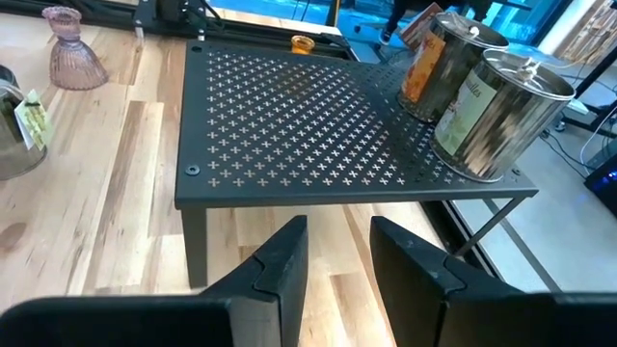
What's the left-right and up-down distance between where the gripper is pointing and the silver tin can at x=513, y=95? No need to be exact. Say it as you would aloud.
right: fourteen centimetres; up: three centimetres
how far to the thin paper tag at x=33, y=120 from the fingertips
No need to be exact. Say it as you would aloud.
thirty-five centimetres
